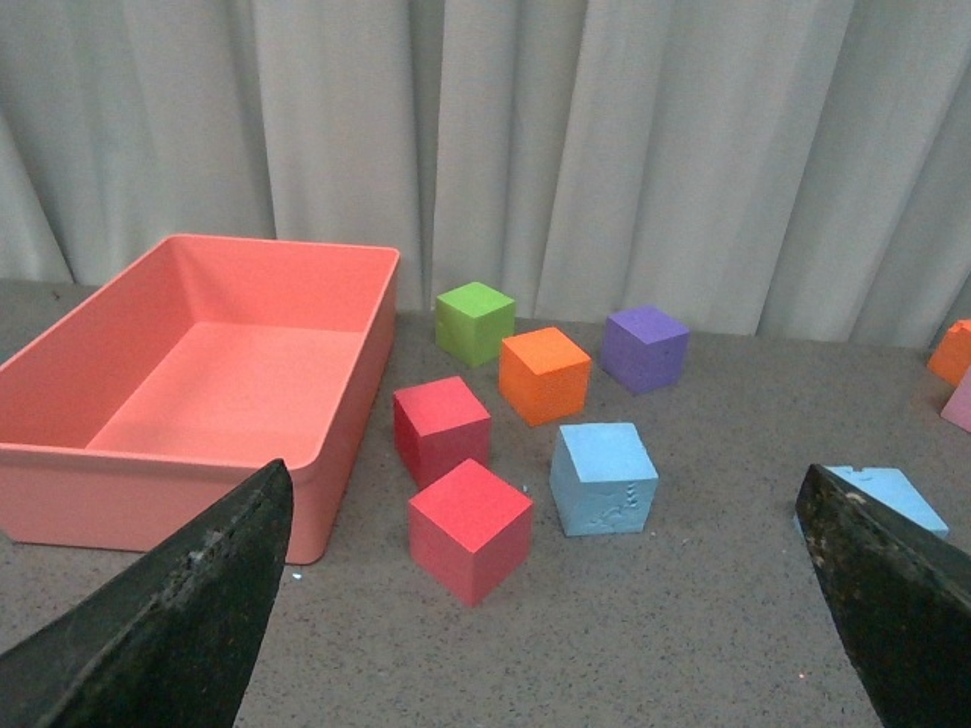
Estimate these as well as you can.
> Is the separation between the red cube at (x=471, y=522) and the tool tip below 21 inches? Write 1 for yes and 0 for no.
1
